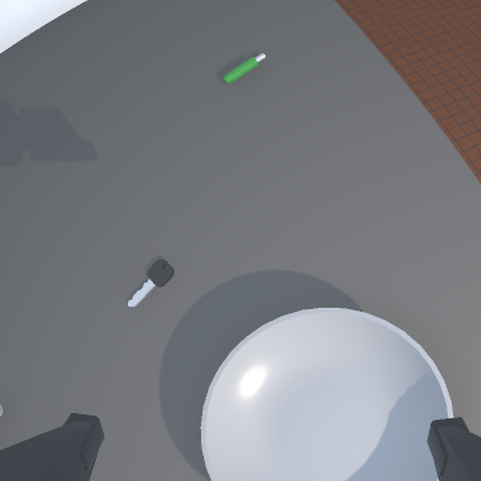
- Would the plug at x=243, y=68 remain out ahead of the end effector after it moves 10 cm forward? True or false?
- True
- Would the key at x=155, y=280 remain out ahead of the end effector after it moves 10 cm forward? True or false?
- True
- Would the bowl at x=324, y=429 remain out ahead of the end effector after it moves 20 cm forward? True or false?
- False
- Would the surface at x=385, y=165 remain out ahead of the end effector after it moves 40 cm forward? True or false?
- False
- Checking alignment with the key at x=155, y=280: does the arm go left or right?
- Looks like left.
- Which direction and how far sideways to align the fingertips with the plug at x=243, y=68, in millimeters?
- 36 mm left.
